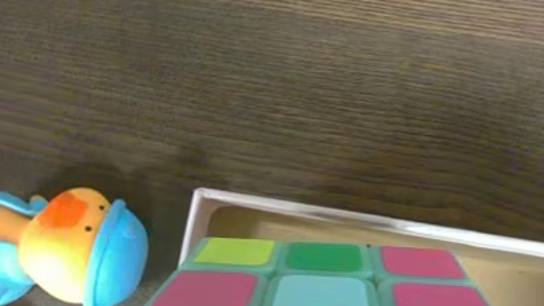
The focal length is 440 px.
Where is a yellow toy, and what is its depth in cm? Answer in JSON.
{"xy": [6, 243], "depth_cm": 19.2}
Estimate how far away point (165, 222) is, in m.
0.233
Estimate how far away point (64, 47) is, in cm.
25.2
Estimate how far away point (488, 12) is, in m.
0.225
